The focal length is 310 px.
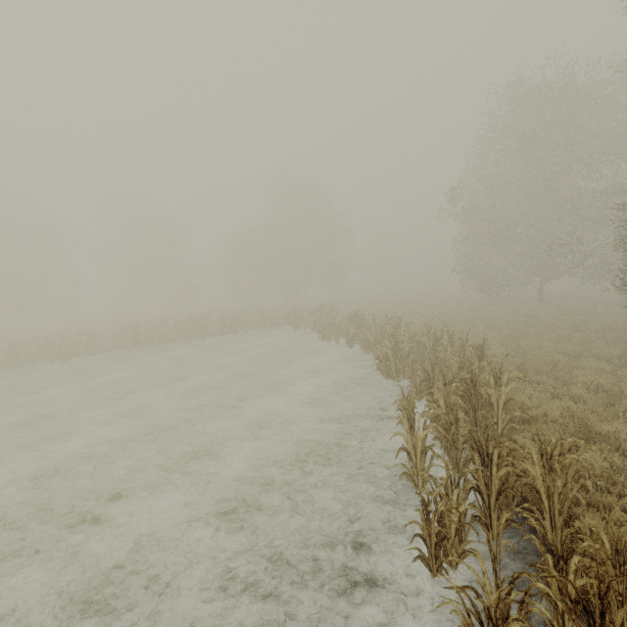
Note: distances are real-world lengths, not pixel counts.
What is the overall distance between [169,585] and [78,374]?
15.8m

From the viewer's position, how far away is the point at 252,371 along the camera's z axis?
52.3 feet

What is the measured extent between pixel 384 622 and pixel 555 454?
147 inches

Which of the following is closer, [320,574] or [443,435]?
[320,574]

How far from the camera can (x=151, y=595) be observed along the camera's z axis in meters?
4.72

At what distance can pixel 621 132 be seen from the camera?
22.9m

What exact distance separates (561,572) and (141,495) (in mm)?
7677

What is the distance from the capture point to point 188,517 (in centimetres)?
627

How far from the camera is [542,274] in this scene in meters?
27.0

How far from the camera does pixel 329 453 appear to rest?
8008mm

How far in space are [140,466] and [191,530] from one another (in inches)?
128

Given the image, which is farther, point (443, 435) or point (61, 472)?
point (61, 472)

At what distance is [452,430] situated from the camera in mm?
5992

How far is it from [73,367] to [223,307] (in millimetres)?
26751

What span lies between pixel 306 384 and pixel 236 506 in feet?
23.2

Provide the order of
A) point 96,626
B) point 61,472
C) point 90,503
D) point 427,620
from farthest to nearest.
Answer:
point 61,472, point 90,503, point 96,626, point 427,620

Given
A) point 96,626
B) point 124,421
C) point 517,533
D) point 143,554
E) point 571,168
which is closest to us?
point 96,626

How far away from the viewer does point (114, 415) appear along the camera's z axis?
1164cm

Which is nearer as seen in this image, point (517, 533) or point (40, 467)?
point (517, 533)

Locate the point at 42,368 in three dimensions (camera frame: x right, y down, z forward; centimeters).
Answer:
(-1570, 321, 1817)

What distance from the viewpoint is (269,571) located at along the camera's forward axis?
4887mm
